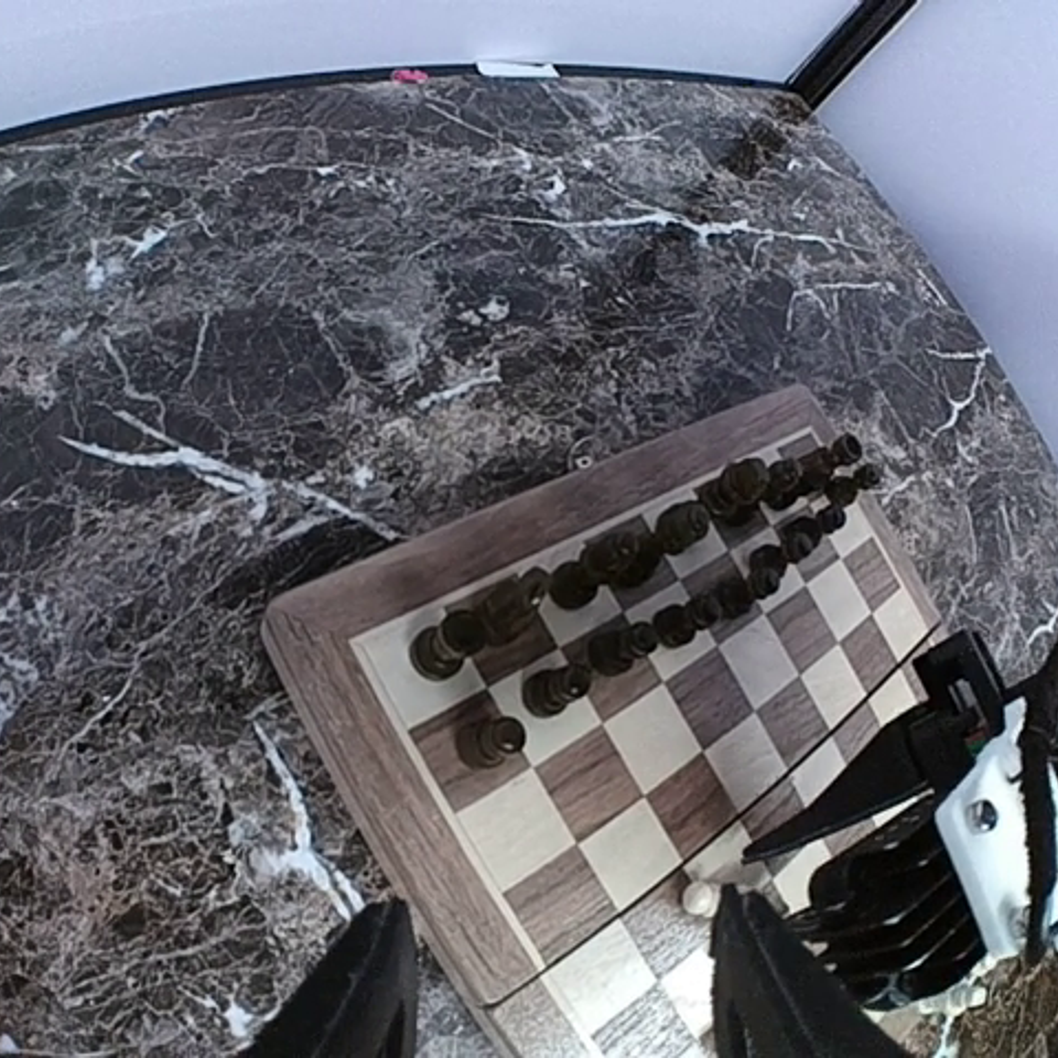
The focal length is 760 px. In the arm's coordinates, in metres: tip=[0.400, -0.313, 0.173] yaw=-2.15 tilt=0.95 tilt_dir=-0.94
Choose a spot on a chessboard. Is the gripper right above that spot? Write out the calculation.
Chessboard: at (545, 865)
Where the gripper would land: (350, 892)
Offset right in the image ~ 0.057 m
Offset up in the image ~ 0.011 m
Image right, in the arm's axes = (cos(yaw), sin(yaw)) = (cos(-2.15), sin(-2.15)) = (-0.547, -0.837)
Image up, in the arm's axes = (-sin(yaw), cos(yaw)) = (0.837, -0.547)
Move = offset right * image right + offset up * image up = 0.057 * (-0.547, -0.837) + 0.011 * (0.837, -0.547) = (-0.022, -0.054) m
Target = tip + move = (0.400, -0.313) + (-0.022, -0.054) = (0.378, -0.367) m
Length of the move = sqrt((-0.022)**2 + (-0.054)**2) = 0.058 m
Lined up (within 0.02 m)? 0.058 >= 0.02, so no
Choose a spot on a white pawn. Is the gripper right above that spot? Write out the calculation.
White pawn: at (695, 904)
Where the gripper would land: (350, 892)
Offset right in the image ~ 0.110 m
Offset up in the image ~ -0.004 m
Image right, in the arm's axes = (cos(yaw), sin(yaw)) = (cos(-2.15), sin(-2.15)) = (-0.547, -0.837)
Image up, in the arm's axes = (-sin(yaw), cos(yaw)) = (0.837, -0.547)
Move = offset right * image right + offset up * image up = 0.110 * (-0.547, -0.837) + (-0.004) * (0.837, -0.547) = (-0.064, -0.090) m
Target = tip + move = (0.400, -0.313) + (-0.064, -0.090) = (0.336, -0.403) m
Length of the move = sqrt((-0.064)**2 + (-0.090)**2) = 0.110 m
Lined up (within 0.02 m)? 0.110 >= 0.02, so no
